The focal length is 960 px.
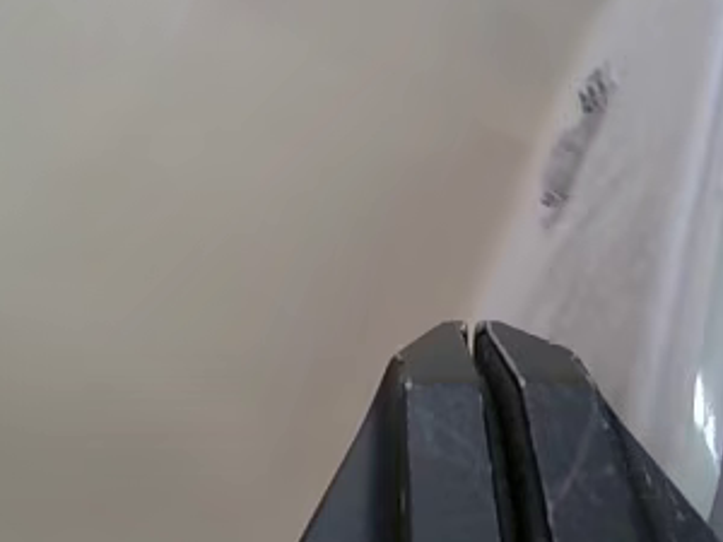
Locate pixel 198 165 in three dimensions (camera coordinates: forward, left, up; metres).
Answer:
(0.226, 0.038, 0.025)

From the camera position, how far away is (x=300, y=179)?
0.23 metres

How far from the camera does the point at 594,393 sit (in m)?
0.08

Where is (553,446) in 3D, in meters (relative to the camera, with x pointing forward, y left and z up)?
(0.070, -0.014, -0.013)

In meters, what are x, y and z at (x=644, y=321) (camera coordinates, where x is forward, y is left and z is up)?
(0.102, -0.030, -0.006)

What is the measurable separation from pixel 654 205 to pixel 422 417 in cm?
5.9

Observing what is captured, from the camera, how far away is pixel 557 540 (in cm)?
6.3

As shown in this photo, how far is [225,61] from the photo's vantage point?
0.25 meters

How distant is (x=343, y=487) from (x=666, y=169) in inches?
2.80

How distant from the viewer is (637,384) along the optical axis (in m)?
0.10

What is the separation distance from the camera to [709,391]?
0.305 feet

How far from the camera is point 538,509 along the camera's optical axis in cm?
6.6

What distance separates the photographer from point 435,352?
85mm

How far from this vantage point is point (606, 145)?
0.492ft
